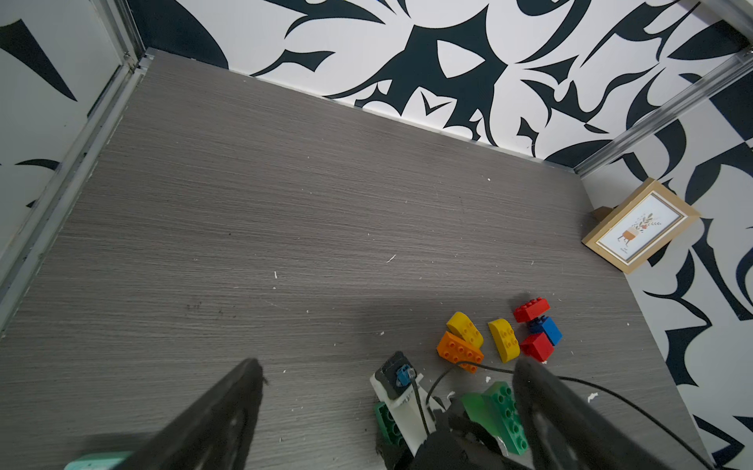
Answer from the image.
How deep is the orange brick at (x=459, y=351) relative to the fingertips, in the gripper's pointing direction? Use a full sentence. Looking down the gripper's axis, the fingertips are behind the orange brick at (x=459, y=351) by 0.213 meters.
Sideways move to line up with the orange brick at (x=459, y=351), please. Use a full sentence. The side-to-side move that centers the gripper on the orange brick at (x=459, y=351) is 0.115 meters right.
